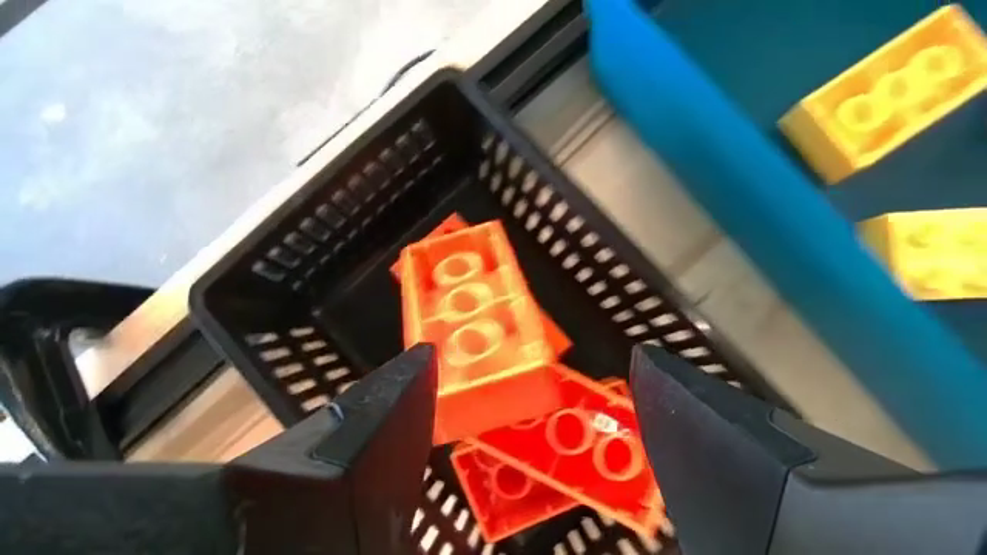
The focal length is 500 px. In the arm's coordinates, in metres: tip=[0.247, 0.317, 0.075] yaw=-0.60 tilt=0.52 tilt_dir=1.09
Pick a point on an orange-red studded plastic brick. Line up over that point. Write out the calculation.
Orange-red studded plastic brick: at (469, 322)
Where the gripper would land: (541, 368)
Error right in the picture ≈ -0.020 m
Error up in the picture ≈ 0.013 m
Picture right, in the arm's axes = (cos(yaw), sin(yaw)) = (cos(-0.60), sin(-0.60)) = (0.825, -0.565)
Picture up, in the arm's axes = (-sin(yaw), cos(yaw)) = (0.565, 0.825)
Move = error right × picture right + error up × picture up = -0.020 × (0.825, -0.565) + 0.013 × (0.565, 0.825) = (-0.009, 0.022) m
Goal = tip + move = (0.247, 0.317) + (-0.009, 0.022) = (0.238, 0.339) m
Length of the move = √((-0.009)² + 0.022²) = 0.024 m
Lined up before moving (within 0.02 m)? 0.024 ≥ 0.02, so no
